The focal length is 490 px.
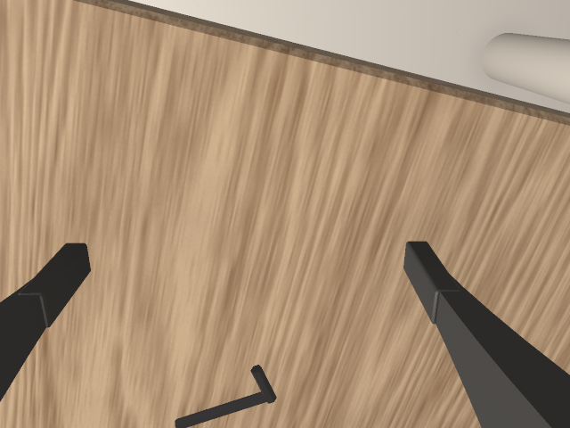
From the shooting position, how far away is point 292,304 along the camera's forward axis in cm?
16.6

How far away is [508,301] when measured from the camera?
6.66 inches

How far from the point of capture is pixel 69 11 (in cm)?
12.8

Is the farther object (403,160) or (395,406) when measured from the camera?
(395,406)

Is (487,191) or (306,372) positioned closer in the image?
(487,191)

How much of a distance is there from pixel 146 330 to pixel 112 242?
1.37 inches

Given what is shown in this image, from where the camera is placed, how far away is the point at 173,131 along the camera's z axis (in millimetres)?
142

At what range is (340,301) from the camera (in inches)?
6.56

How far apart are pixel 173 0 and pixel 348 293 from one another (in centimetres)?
87.8

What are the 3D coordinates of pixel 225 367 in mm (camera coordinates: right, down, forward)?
(-21, 55, 176)

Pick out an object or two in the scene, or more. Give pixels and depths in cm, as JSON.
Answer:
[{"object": "hex key", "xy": [233, 405], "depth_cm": 17.9}]

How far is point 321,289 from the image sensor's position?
0.540 ft

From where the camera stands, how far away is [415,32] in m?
0.94

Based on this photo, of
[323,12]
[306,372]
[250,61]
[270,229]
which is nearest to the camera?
[250,61]

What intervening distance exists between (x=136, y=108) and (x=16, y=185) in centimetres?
4.5

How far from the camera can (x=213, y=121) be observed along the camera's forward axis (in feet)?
0.46

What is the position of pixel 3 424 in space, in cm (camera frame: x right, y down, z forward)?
(-10.5, 7.9, 18.3)

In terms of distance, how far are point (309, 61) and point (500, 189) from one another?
7.2 centimetres
